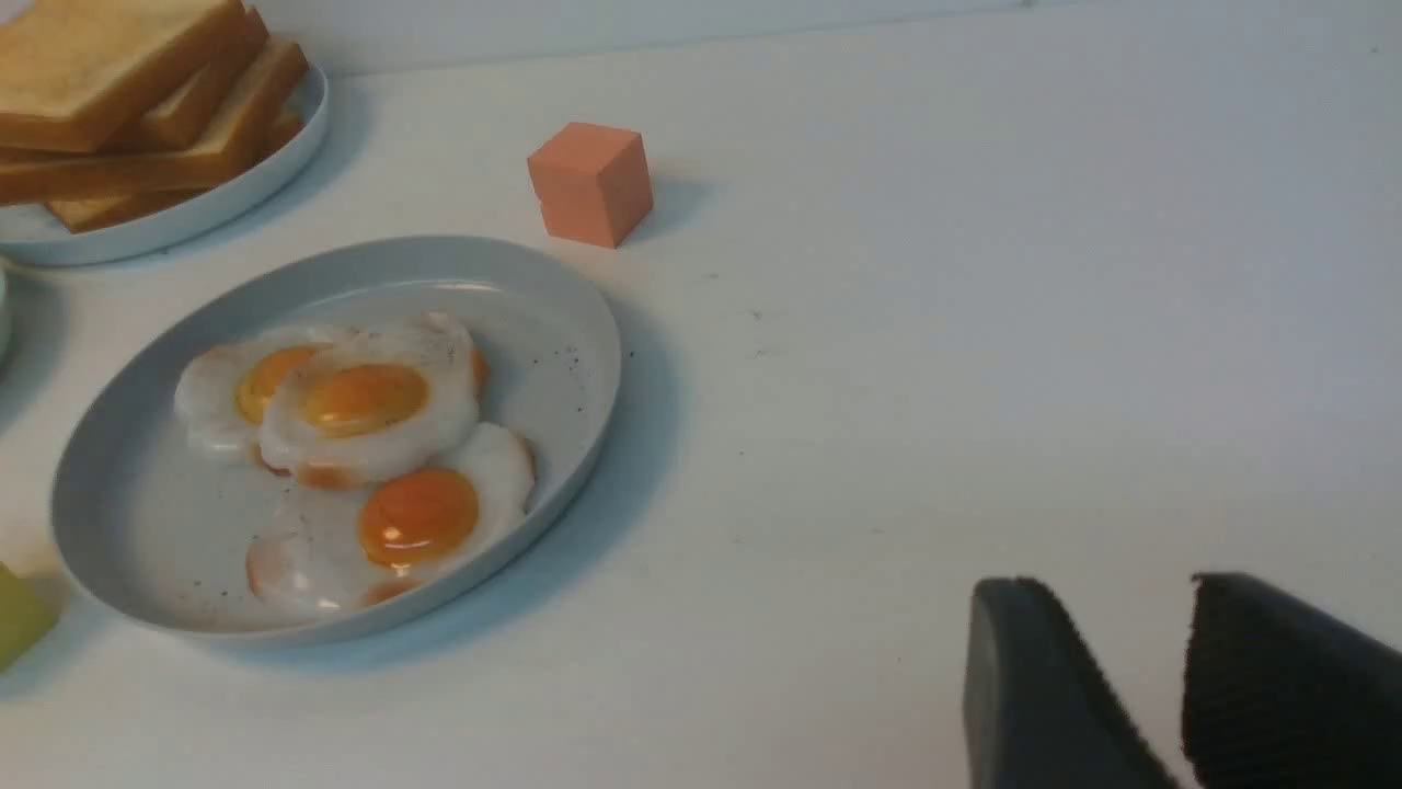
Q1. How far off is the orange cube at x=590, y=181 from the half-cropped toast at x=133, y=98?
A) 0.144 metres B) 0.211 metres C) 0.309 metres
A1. B)

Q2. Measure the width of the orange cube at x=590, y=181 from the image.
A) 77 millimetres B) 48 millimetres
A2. B)

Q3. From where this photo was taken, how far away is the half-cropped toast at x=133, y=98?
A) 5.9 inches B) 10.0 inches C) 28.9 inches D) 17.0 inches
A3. D)

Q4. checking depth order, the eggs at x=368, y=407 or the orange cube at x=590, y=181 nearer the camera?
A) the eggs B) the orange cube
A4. A)

